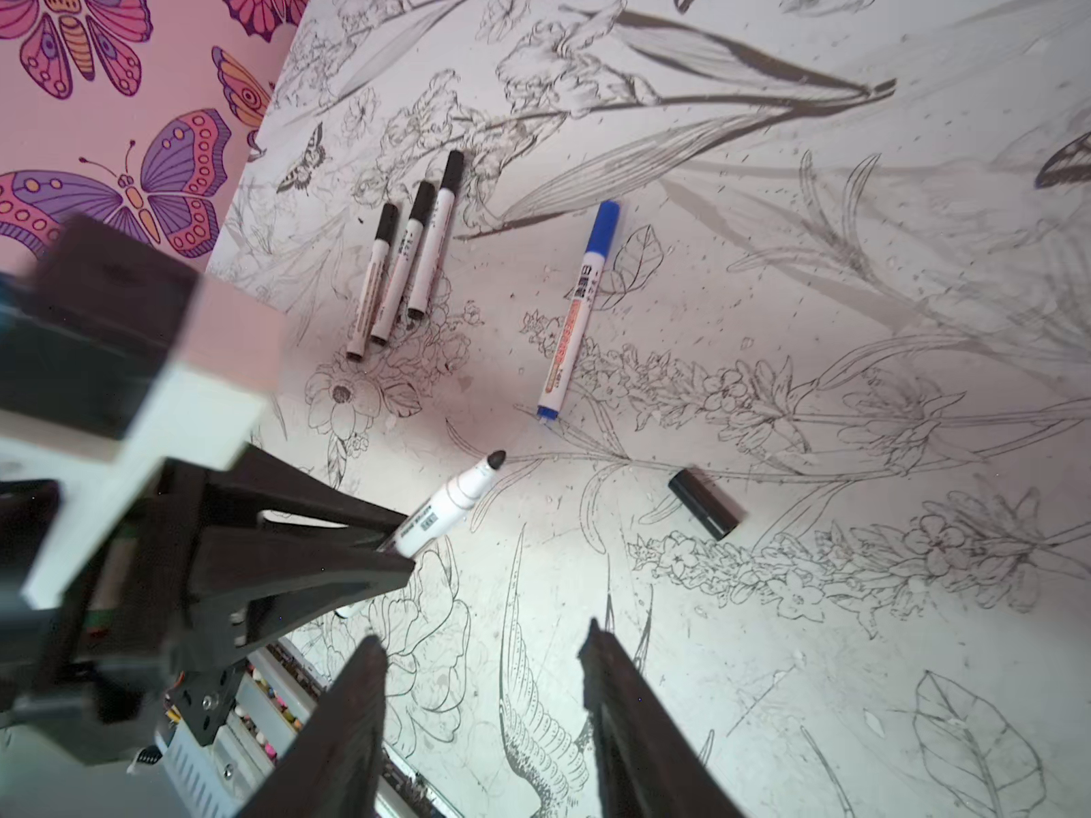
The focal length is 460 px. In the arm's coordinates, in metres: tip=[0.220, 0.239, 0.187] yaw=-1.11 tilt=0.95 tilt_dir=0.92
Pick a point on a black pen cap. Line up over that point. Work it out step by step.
Black pen cap: pixel (697, 498)
Spot straight below the gripper: (660, 607)
Gap right in the image ≈ 0.027 m
Gap up in the image ≈ 0.048 m
Image right, in the arm's axes = (cos(yaw), sin(yaw)) = (cos(-1.11), sin(-1.11)) = (0.445, -0.896)
Image up, in the arm's axes = (-sin(yaw), cos(yaw)) = (0.896, 0.445)
Move = gap right × image right + gap up × image up = 0.027 × (0.445, -0.896) + 0.048 × (0.896, 0.445) = (0.055, -0.003) m
New position = tip + move = (0.220, 0.239) + (0.055, -0.003) = (0.275, 0.236) m
Length of the move = √(0.055² + (-0.003)²) = 0.055 m
Already lined up (within 0.02 m)? 0.055 ≥ 0.02, so no
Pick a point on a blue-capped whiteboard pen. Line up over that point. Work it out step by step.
Blue-capped whiteboard pen: pixel (607, 217)
Spot straight below the gripper: (660, 607)
Gap right in the image ≈ 0.000 m
Gap up in the image ≈ 0.214 m
Image right, in the arm's axes = (cos(yaw), sin(yaw)) = (cos(-1.11), sin(-1.11)) = (0.445, -0.896)
Image up, in the arm's axes = (-sin(yaw), cos(yaw)) = (0.896, 0.445)
Move = gap right × image right + gap up × image up = 0.000 × (0.445, -0.896) + 0.214 × (0.896, 0.445) = (0.192, 0.095) m
New position = tip + move = (0.220, 0.239) + (0.192, 0.095) = (0.412, 0.334) m
Length of the move = √(0.192² + 0.095²) = 0.214 m
Already lined up (within 0.02 m)? 0.214 ≥ 0.02, so no
